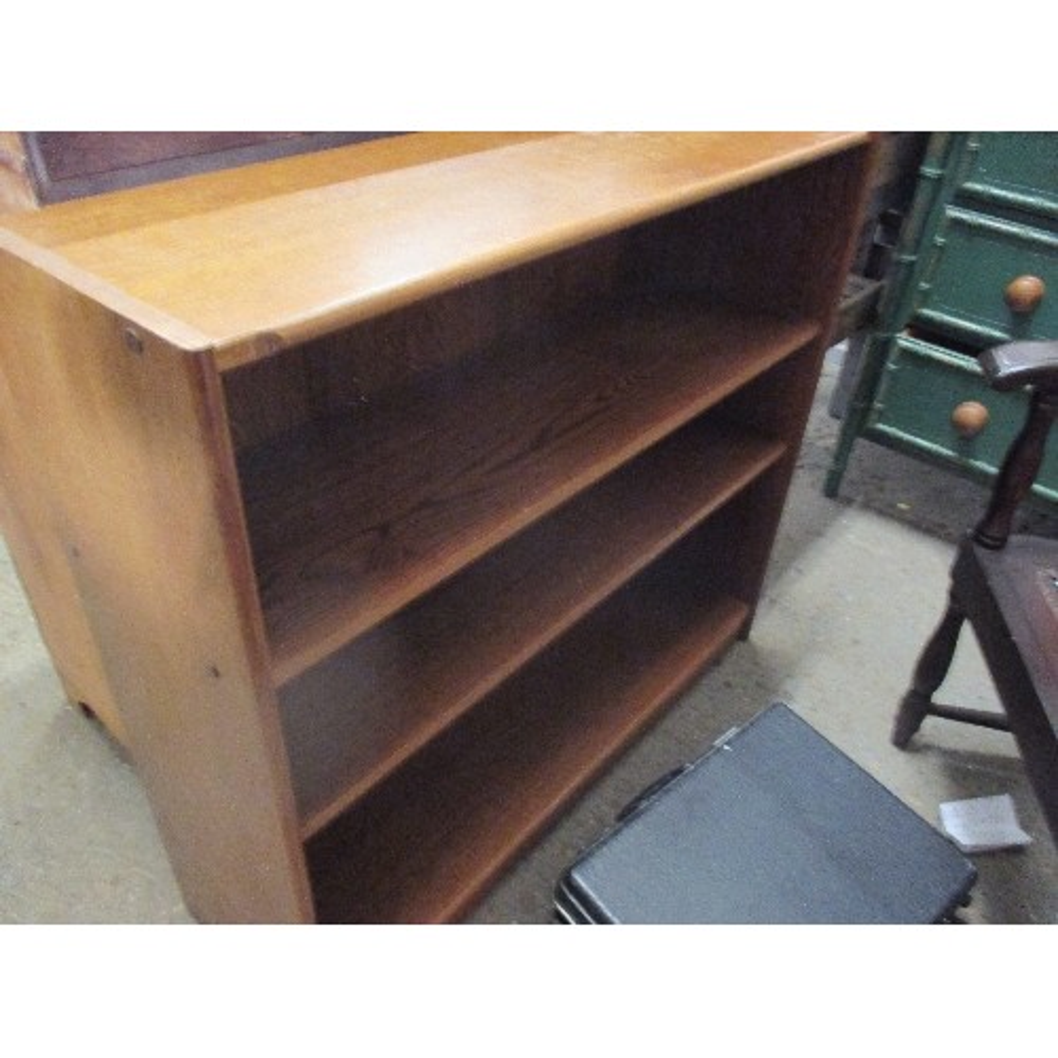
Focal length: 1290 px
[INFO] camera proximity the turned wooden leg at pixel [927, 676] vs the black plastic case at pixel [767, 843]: The black plastic case.
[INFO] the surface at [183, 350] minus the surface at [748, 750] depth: -0.56 m.
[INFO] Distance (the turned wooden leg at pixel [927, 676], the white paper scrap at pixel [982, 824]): 0.19 m.
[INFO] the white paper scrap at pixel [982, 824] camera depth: 1.62 m.
